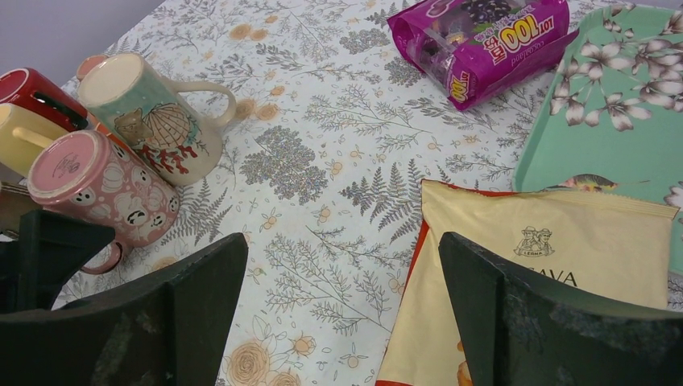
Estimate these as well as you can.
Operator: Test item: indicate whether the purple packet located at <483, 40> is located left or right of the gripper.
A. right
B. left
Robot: A
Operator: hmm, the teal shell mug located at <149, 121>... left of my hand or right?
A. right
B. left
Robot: B
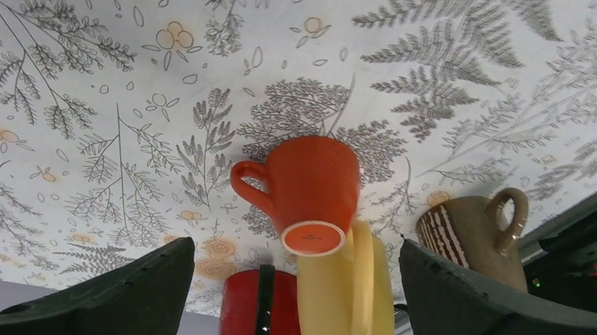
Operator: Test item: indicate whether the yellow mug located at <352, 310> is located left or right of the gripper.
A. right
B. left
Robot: A
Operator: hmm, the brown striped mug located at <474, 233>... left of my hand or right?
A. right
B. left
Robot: A
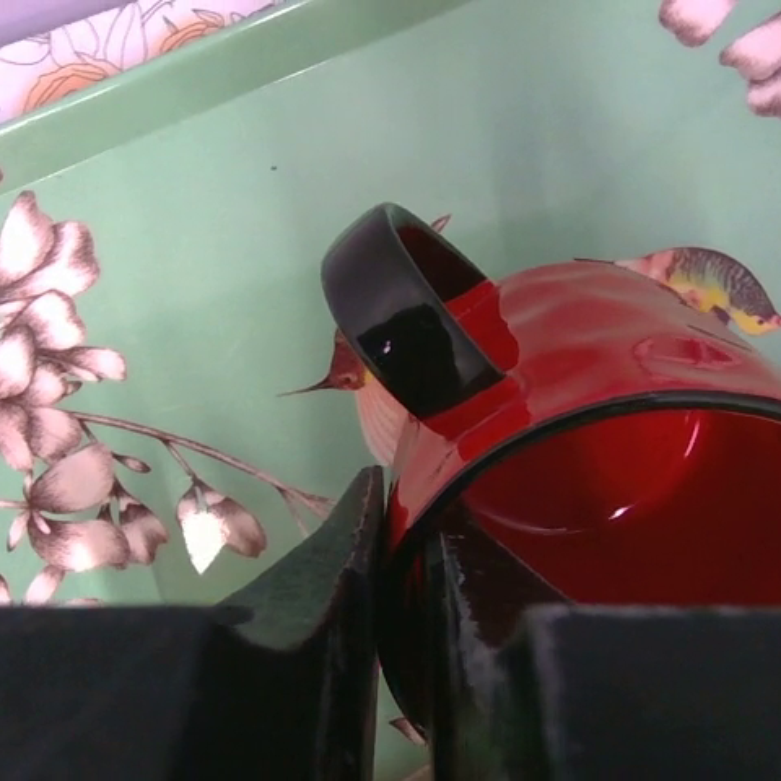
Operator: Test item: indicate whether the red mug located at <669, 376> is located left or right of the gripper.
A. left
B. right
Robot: B
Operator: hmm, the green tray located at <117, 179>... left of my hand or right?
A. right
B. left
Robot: B
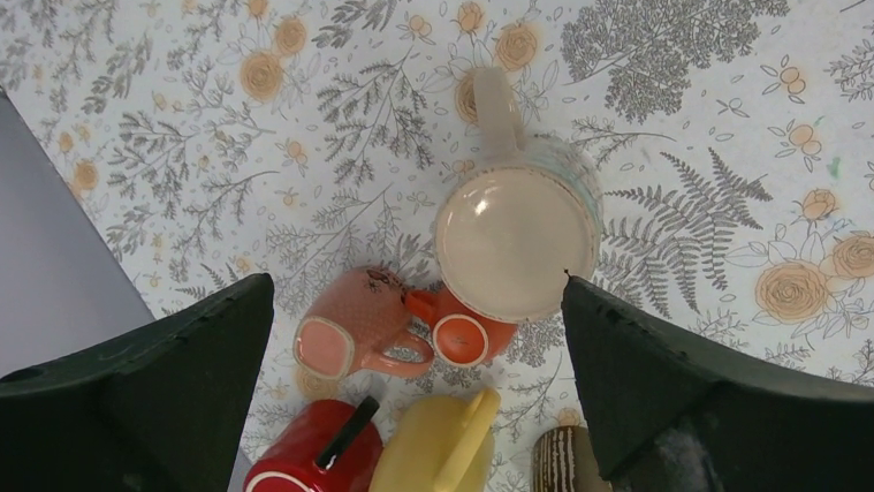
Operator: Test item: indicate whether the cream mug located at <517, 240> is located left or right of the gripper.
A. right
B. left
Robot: A
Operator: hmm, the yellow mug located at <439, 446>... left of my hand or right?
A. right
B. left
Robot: A
